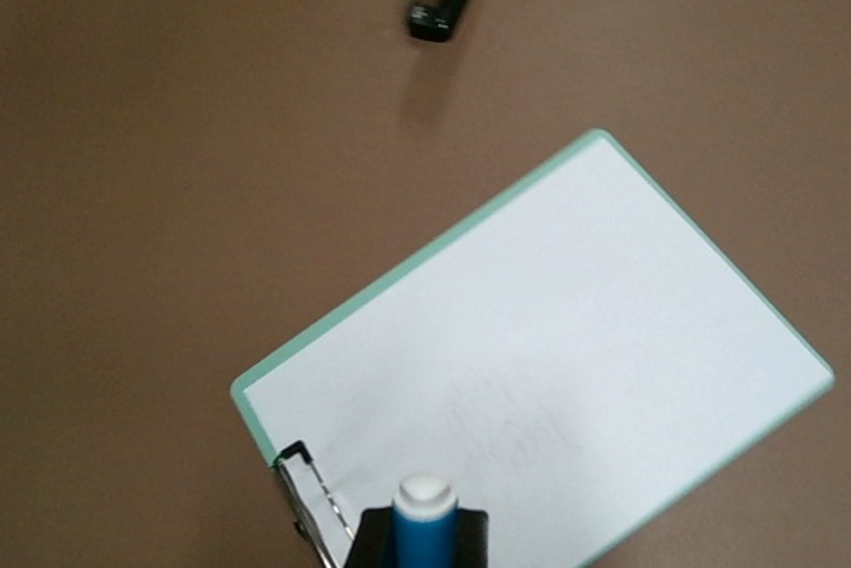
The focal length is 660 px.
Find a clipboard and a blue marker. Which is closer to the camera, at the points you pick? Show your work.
Clipboard: pixel (567, 357), depth ≈ 40.7 cm
Blue marker: pixel (423, 505), depth ≈ 13.9 cm
Compare the depths: 13.9 < 40.7
Closer: blue marker
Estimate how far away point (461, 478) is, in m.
0.393
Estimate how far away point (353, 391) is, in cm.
42.3
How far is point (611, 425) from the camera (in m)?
0.389
